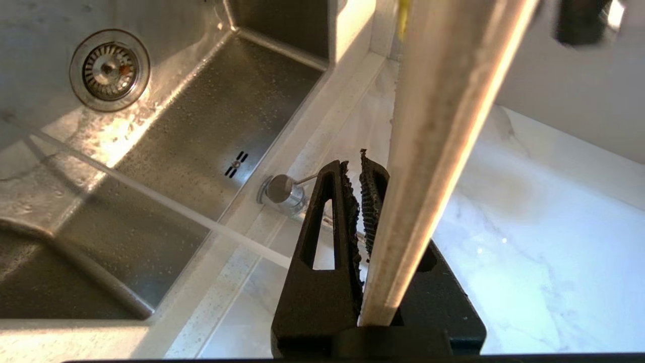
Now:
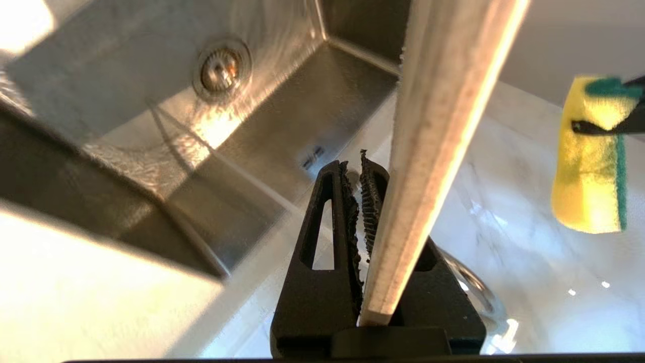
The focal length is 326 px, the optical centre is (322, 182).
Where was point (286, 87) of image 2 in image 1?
[195, 86]
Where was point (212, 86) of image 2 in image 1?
[101, 90]
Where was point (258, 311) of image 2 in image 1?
[194, 341]
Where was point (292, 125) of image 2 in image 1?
[207, 129]
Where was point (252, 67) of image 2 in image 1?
[150, 65]
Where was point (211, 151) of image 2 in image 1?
[108, 170]
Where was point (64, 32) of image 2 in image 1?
out of view
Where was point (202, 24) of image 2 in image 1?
[75, 13]
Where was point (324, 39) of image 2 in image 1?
[233, 30]
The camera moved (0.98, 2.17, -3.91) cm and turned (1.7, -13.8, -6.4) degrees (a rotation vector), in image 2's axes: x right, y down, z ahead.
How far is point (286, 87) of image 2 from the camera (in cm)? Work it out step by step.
Same point in image 1: (195, 86)
Lens distortion: small
With the camera's turn undone = (195, 86) rotated by (-1.7, 13.8, 6.4) degrees = (290, 93)
Parallax in y = 93 − 87 = 6 px, too small to triangulate
Depth ≈ 64.9 cm
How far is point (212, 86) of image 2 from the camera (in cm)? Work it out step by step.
Same point in image 1: (101, 90)
Lens distortion: small
With the camera's turn undone = (101, 90) rotated by (-1.7, 13.8, 6.4) degrees = (211, 93)
Parallax in y = 93 − 86 = 7 px, too small to triangulate
Depth ≈ 54.4 cm
